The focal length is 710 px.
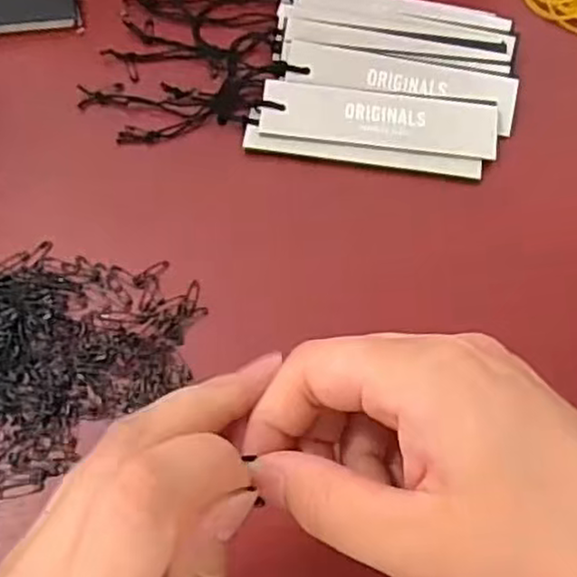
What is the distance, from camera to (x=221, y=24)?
419 millimetres

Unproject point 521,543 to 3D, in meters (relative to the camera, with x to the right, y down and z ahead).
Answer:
(0.054, 0.059, 0.157)

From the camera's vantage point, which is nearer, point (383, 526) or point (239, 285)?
point (383, 526)

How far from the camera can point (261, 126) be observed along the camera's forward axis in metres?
0.377

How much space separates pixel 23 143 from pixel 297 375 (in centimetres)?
25.7

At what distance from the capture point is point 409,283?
343 millimetres

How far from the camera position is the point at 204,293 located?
0.342 m

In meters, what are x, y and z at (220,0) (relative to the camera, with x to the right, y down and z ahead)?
(-0.039, -0.170, 0.428)

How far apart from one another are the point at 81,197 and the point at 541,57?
271mm

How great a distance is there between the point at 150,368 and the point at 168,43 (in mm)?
196

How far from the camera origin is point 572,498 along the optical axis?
6.28 inches

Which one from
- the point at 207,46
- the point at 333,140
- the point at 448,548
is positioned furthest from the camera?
the point at 207,46

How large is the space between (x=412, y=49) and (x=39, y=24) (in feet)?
0.700

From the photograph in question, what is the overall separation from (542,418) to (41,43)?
363 millimetres

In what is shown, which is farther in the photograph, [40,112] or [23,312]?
[40,112]

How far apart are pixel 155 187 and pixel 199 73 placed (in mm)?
76

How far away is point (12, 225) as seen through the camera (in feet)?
1.197

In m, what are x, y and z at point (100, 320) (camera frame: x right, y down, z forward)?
(-0.086, 0.015, 0.336)

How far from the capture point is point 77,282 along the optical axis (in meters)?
0.347

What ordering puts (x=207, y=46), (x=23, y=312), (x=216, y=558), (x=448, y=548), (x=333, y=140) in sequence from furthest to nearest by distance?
(x=207, y=46) > (x=333, y=140) > (x=23, y=312) > (x=216, y=558) > (x=448, y=548)

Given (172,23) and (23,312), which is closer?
(23,312)

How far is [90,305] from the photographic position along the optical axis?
1.117ft

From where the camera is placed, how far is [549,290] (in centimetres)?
34.0
